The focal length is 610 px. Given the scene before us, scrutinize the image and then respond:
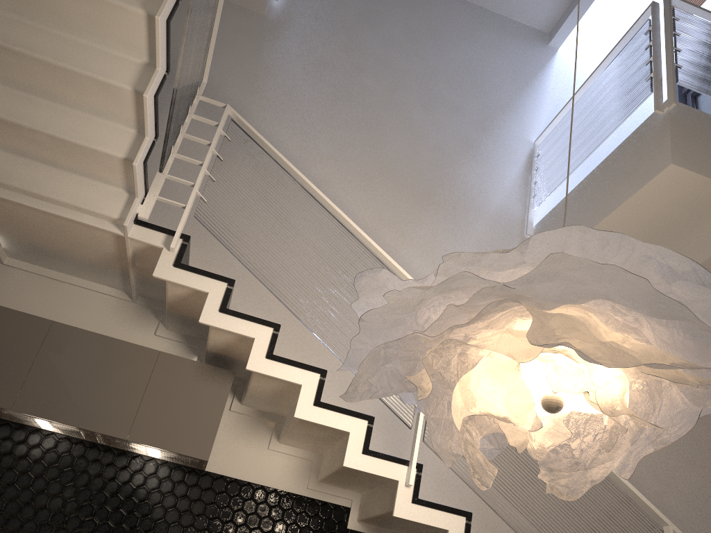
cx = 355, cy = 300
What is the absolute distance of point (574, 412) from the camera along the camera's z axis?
163cm

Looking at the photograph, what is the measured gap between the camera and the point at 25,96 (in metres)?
2.94

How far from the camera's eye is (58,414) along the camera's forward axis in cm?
325

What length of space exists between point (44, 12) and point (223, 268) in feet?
6.26

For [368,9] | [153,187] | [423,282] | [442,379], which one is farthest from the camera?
[368,9]

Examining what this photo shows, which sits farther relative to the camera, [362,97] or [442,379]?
[362,97]

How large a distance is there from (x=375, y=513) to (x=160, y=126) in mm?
3127

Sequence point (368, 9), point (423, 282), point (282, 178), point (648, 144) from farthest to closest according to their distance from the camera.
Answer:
point (368, 9) > point (648, 144) > point (282, 178) > point (423, 282)

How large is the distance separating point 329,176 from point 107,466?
259cm

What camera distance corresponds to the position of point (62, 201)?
10.2 feet

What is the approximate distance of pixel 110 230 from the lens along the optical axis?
10.4ft

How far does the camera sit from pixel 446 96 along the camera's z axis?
547 cm

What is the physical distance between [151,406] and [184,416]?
189 mm

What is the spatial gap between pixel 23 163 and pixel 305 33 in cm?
299

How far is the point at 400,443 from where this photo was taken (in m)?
4.07

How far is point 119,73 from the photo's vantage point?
2.79 m

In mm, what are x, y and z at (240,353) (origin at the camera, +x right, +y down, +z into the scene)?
(-662, 307, 3541)

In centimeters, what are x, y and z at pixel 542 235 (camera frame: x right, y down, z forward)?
(36, -13, 119)

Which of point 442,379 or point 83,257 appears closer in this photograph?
point 442,379

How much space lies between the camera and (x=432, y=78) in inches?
217

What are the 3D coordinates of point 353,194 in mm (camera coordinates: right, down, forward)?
(-19, -820, 4770)

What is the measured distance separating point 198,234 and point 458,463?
7.79 ft

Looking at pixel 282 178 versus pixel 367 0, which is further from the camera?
pixel 367 0
